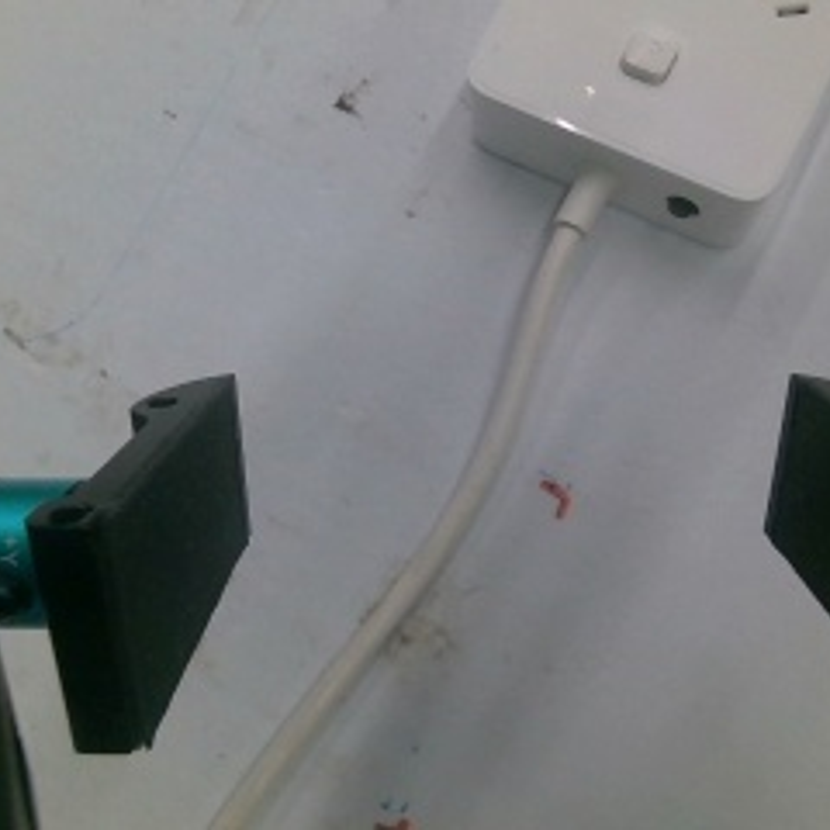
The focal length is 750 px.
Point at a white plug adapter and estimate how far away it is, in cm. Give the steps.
Location: (665, 91)
Endpoints: (475, 122), (817, 122)
Apparent size = 817 - 475 = 342 px
Real size ≈ 8.7 cm
Distance from the camera = focal length · real size / apparent size = 750 · 8.7 / 342 = 19.1 cm
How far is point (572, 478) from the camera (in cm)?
20.4
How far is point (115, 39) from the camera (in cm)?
24.9
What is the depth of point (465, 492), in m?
0.205
